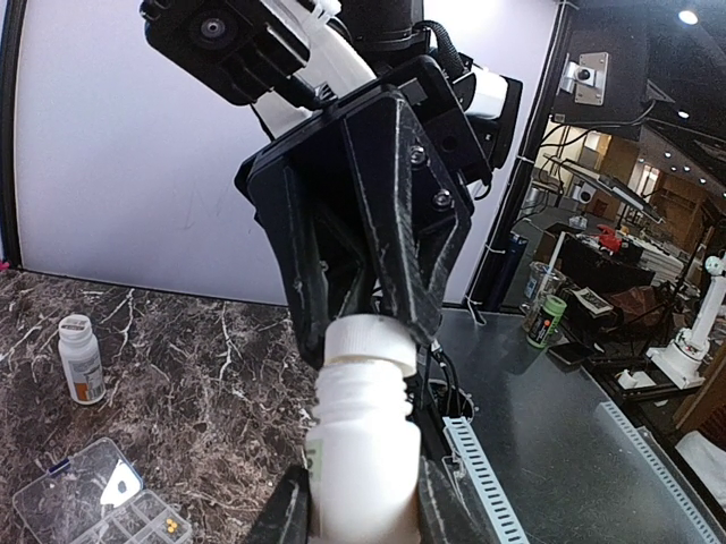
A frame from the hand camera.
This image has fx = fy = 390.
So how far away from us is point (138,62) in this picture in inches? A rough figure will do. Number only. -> 20
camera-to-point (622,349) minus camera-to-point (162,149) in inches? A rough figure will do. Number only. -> 80
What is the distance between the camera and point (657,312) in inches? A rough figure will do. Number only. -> 113
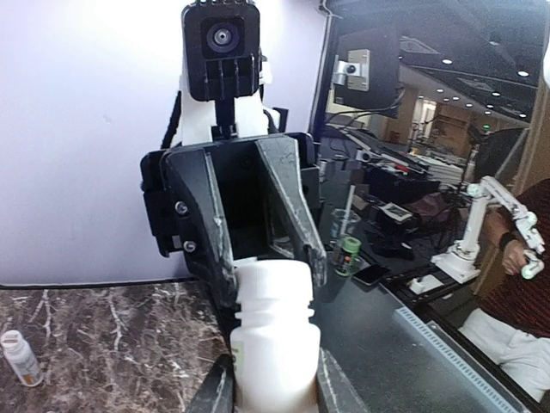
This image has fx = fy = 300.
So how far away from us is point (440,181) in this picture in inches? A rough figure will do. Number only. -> 141
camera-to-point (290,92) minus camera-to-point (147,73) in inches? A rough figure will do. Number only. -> 6
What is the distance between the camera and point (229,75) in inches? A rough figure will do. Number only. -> 5
